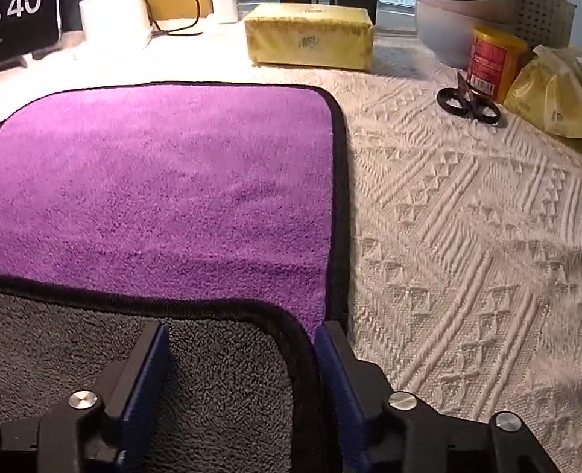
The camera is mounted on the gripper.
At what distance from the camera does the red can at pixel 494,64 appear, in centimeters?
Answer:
That's 27.8 centimeters.
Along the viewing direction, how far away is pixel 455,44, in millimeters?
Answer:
Close to 330 millimeters.
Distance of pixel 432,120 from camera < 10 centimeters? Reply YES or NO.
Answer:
NO
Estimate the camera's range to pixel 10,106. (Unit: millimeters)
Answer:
It's about 288 millimeters away.
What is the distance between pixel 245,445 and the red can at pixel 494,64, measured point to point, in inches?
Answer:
Just about 13.7 inches.
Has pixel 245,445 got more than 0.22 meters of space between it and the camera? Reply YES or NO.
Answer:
NO
